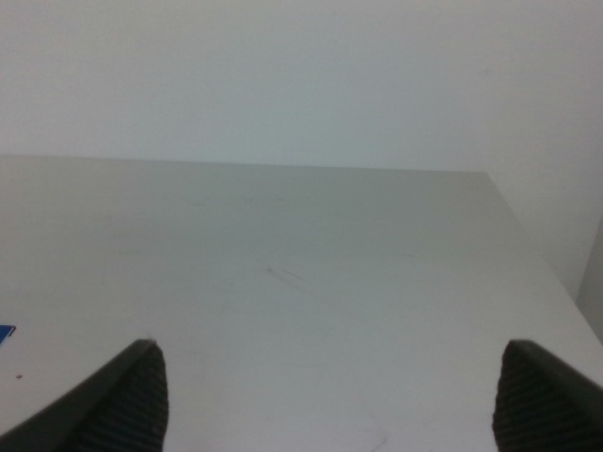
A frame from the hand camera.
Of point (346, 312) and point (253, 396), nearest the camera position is point (253, 396).
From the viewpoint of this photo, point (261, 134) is 65cm away.
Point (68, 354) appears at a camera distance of 37cm.
